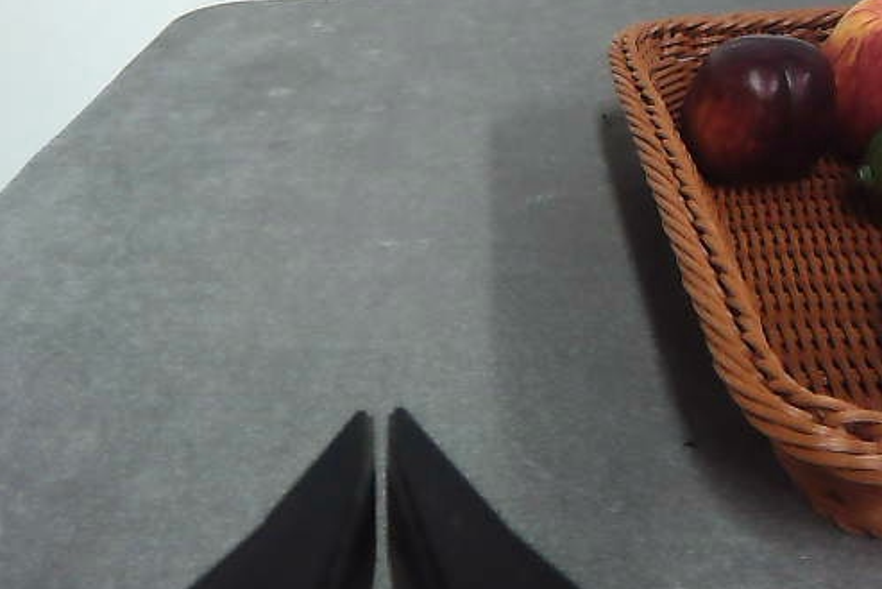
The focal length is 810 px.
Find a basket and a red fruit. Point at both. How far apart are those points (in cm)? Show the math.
Basket: pixel (791, 273), depth ~ 31.6 cm
Red fruit: pixel (759, 95), depth ~ 33.9 cm
Gap across the image ~ 7.3 cm
Depth gap = 33.9 - 31.6 = 2.3 cm
Distance = sqrt(gap across the image**2 + depth gap**2) = sqrt(7.3**2 + 2.3**2) = 7.7 cm
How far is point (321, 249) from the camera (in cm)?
38.0
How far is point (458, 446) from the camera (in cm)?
27.2
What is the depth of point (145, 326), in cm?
34.3
